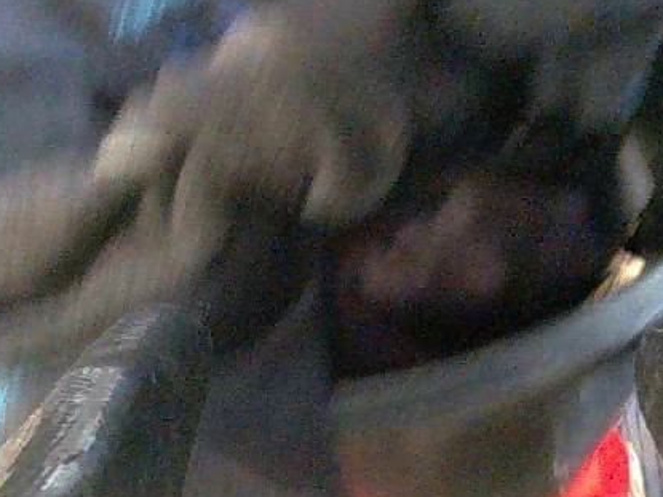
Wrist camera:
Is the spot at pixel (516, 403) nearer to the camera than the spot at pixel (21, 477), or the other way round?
the spot at pixel (21, 477)
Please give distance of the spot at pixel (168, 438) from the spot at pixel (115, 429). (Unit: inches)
0.5 inches
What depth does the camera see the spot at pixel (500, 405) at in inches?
4.8 inches
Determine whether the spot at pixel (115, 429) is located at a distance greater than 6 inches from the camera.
no
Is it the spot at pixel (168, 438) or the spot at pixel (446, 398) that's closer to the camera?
the spot at pixel (168, 438)
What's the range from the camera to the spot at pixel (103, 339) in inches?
3.3 inches
